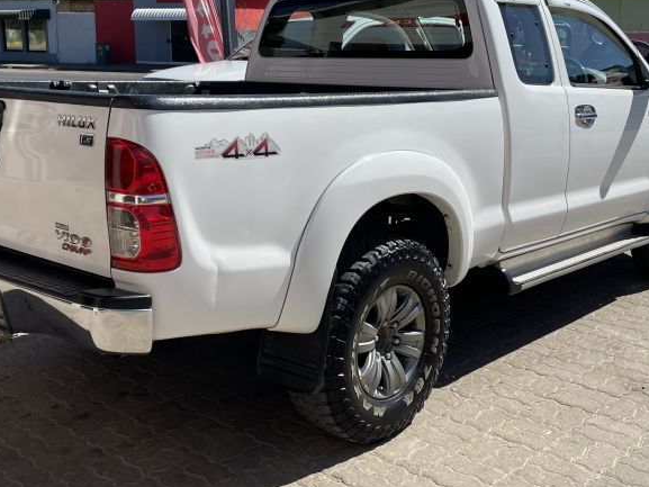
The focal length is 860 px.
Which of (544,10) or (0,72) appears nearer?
(544,10)

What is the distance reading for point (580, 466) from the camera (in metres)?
3.50

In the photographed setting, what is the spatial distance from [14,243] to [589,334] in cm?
329

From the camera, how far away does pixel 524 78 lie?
4.31 meters

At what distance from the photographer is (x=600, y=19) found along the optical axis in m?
5.10

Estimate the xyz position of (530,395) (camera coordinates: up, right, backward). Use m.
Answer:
(-0.73, 0.98, -4.16)

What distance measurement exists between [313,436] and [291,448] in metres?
0.15

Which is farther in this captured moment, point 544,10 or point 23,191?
point 544,10

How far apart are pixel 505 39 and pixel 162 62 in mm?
35441

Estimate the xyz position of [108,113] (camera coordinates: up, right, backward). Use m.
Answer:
(0.43, -0.70, -2.77)

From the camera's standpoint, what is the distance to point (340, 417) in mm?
3407

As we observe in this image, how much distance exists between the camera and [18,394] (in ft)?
13.5

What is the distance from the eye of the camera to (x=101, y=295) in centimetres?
282

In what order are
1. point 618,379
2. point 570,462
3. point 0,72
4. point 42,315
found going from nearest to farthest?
point 42,315
point 570,462
point 618,379
point 0,72

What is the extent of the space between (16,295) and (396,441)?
5.56ft

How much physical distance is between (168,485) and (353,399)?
0.79 meters

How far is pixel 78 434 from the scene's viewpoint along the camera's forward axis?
3710 mm

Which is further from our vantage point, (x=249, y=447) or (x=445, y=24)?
(x=445, y=24)

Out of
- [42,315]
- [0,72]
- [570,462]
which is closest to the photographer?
[42,315]

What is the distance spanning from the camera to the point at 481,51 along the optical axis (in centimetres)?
420

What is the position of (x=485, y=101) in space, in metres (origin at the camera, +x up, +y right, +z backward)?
(0.65, 0.74, -3.97)

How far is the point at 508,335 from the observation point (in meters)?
4.99

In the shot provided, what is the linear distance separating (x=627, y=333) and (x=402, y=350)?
6.36 feet
